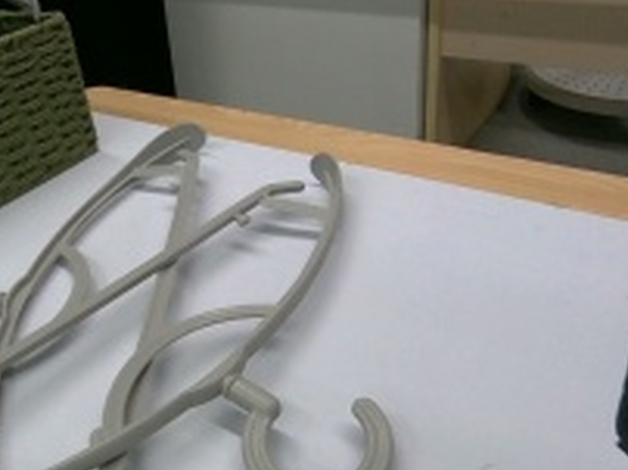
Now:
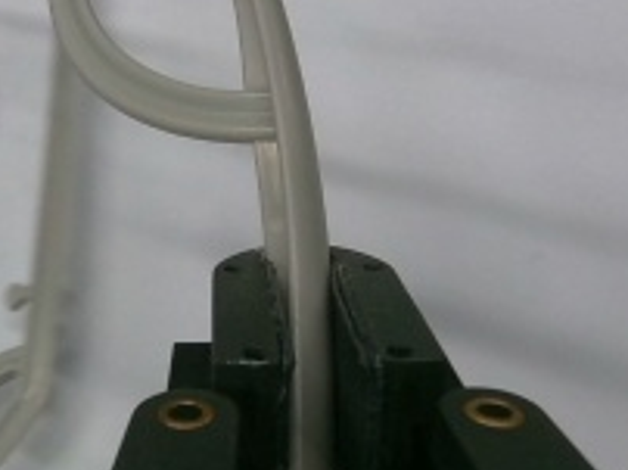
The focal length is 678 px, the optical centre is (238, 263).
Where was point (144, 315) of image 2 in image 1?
[187, 468]
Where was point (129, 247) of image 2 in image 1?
[182, 416]
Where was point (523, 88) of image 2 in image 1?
[494, 343]
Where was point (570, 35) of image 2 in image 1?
[533, 310]
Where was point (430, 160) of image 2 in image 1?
[418, 385]
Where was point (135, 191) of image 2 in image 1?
[193, 376]
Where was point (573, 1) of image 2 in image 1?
[538, 287]
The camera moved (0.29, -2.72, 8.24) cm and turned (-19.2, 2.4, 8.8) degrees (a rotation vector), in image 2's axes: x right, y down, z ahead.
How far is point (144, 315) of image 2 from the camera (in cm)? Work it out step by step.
Match in image 1: (187, 468)
Lens distortion: small
With the camera's turn undone = (187, 468) rotated by (19.2, -2.4, -8.8) degrees = (175, 243)
Shift in y = 243 − 315 = -72 px
Pixels from centre = 243 − 263 = -20 px
Depth = (focal length × move down − pixels from centre × move ahead) ÷ shift = (678 × (-2.72) − (-20) × 8.24) ÷ (-72) = (-1844.16 − (-164.8)) ÷ (-72) = -1679.36 ÷ (-72) = 23.3 cm
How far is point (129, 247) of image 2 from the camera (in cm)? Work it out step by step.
Match in image 1: (182, 416)
Lens distortion: small
With the camera's turn undone = (182, 416) rotated by (19.2, -2.4, -8.8) degrees = (161, 196)
Shift in y = 196 − 247 = -51 px
Pixels from centre = 196 − 263 = -67 px
Depth = (focal length × move down − pixels from centre × move ahead) ÷ shift = (678 × (-2.72) − (-67) × 8.24) ÷ (-51) = (-1844.16 − (-552.08)) ÷ (-51) = -1292.08 ÷ (-51) = 25.3 cm
